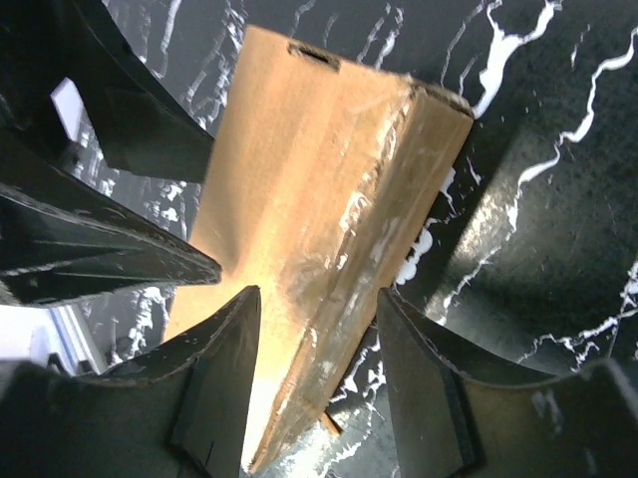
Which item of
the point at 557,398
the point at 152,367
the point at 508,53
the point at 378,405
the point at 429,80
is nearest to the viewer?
the point at 557,398

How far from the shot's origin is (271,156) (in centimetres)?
15.7

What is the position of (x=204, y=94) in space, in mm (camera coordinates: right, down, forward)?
(-84, -106, 276)

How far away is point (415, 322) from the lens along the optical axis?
0.103m

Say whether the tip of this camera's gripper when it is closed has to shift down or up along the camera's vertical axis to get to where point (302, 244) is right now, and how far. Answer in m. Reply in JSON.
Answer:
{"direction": "up", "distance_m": 0.019}

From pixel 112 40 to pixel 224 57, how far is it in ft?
0.339

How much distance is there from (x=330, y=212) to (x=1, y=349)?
0.767 m

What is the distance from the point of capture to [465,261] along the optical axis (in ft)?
0.527

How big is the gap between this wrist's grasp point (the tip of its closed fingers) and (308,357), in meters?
0.028

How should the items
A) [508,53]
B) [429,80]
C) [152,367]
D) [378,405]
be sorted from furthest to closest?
1. [378,405]
2. [429,80]
3. [508,53]
4. [152,367]

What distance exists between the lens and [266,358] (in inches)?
6.57

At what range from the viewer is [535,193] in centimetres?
14.2

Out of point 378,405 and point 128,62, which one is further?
point 378,405

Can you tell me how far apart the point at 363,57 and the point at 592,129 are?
0.105 m

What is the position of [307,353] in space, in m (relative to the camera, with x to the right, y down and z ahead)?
(-0.006, 0.044, 0.157)

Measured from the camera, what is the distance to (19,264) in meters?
0.141

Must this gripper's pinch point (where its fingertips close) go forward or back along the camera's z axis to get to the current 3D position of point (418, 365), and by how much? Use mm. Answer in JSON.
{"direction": "back", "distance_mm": 64}

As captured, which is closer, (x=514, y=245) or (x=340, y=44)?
(x=514, y=245)

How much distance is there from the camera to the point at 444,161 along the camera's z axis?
15.3 cm

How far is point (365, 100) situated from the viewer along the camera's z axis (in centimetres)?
12.7

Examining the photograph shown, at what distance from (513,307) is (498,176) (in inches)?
1.99

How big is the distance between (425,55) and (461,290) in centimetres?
10.1

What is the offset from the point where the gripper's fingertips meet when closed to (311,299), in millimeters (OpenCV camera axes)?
(-3, 2, -1)

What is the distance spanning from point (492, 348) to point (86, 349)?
490 mm

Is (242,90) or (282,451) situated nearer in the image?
(242,90)

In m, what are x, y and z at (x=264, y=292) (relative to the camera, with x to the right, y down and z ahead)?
(-0.025, 0.021, 0.165)

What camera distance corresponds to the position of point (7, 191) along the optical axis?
0.381 ft
